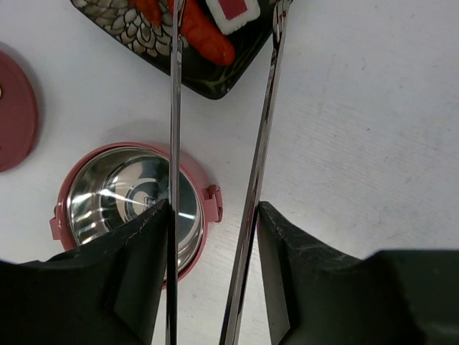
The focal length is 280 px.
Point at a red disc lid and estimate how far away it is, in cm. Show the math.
Position in the image: (18, 102)
Opposite edges: (19, 66), (19, 163)
Span in the image = 163 - 66 = 97 px
Real span: about 10.5 cm
Distance = focal length * real span / span in the image = 280 * 10.5 / 97 = 30.3 cm
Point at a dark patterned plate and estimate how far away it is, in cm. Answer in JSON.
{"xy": [120, 18], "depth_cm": 28.7}
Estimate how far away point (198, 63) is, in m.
0.29
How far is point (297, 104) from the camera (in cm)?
29.7
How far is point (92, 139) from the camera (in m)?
0.32
